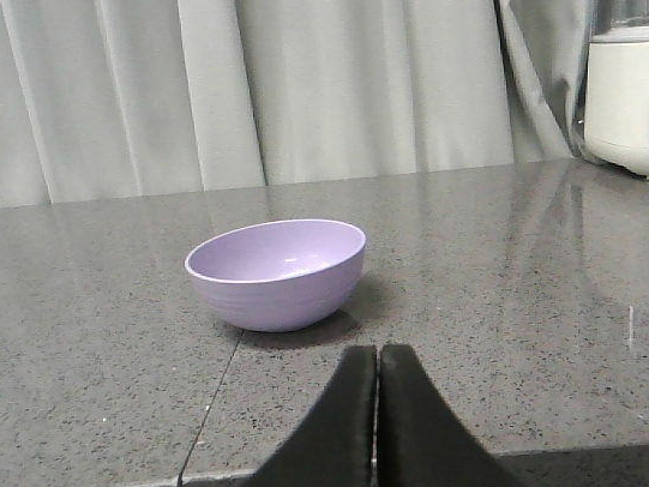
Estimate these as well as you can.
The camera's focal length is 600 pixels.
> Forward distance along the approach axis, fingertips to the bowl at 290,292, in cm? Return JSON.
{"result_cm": 25}
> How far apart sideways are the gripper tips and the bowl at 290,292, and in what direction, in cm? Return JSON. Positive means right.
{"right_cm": -5}
